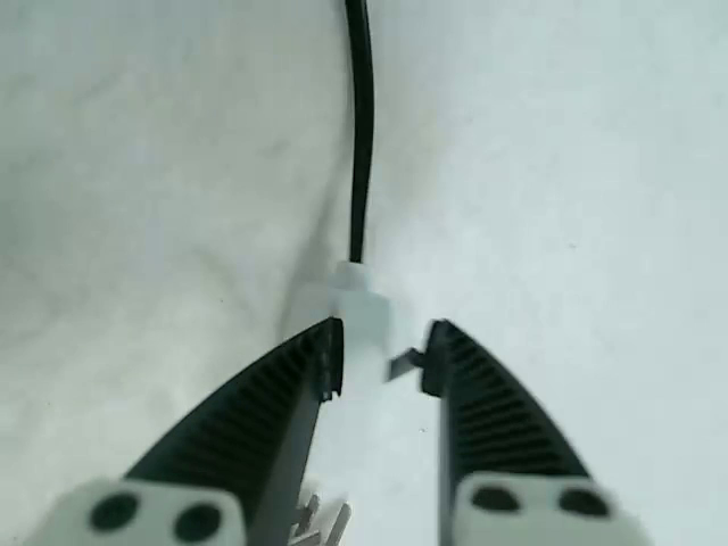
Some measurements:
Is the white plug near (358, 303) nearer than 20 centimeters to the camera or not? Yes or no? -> yes
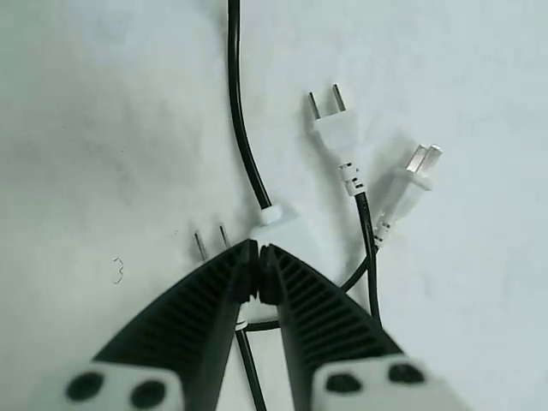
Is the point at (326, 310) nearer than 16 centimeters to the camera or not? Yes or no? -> yes
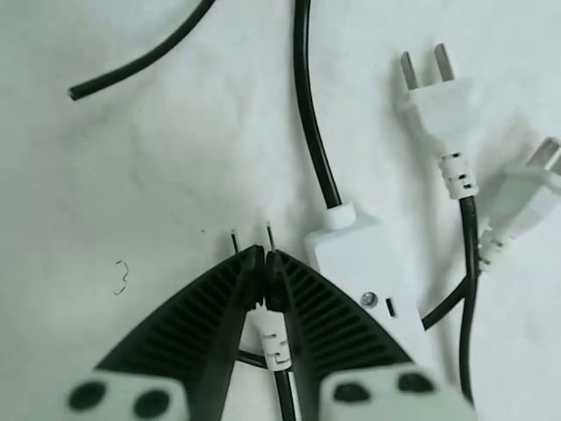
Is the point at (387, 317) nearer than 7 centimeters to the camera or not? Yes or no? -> no
